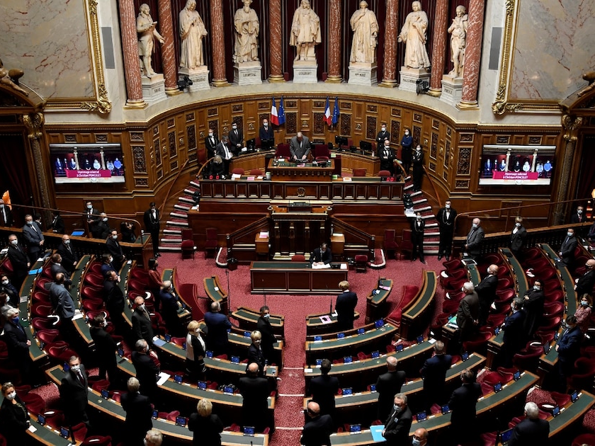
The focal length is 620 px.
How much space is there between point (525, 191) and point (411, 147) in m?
4.31

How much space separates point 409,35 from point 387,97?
7.81 feet

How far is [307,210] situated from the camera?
1872 centimetres

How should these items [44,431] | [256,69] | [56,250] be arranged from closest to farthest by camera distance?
[44,431] → [56,250] → [256,69]

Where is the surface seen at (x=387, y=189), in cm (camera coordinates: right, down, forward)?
(283, -106, 1958)

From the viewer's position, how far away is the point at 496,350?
39.9 ft

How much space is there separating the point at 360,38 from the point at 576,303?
1446 cm

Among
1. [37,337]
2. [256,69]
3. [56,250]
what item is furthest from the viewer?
[256,69]

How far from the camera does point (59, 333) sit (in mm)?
13418

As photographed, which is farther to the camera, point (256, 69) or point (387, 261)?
point (256, 69)

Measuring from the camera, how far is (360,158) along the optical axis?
23166 millimetres

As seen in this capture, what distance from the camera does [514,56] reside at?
1807 centimetres

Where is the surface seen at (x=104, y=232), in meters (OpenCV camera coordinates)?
(-5.48, 0.27, 17.75)

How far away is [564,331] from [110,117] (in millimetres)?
14416

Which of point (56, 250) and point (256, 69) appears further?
point (256, 69)

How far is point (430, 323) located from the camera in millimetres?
15025

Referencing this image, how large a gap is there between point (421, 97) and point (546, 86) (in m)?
5.00

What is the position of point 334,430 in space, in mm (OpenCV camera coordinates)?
(657, 3661, 10943)

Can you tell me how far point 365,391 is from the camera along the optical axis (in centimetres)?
1206

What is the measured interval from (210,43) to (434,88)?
886 centimetres

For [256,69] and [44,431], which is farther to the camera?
[256,69]

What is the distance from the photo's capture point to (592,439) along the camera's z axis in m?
9.33

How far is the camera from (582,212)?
18.4m
